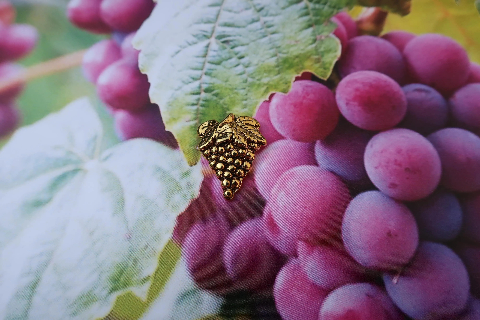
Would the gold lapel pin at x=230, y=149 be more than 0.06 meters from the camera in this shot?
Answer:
yep
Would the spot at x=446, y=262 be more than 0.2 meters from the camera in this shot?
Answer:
nope
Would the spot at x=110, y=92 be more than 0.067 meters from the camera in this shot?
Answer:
yep
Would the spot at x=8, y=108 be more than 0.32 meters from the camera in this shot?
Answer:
nope
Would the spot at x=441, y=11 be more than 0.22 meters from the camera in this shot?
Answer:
nope
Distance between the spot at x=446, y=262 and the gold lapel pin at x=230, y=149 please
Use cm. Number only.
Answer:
6.0
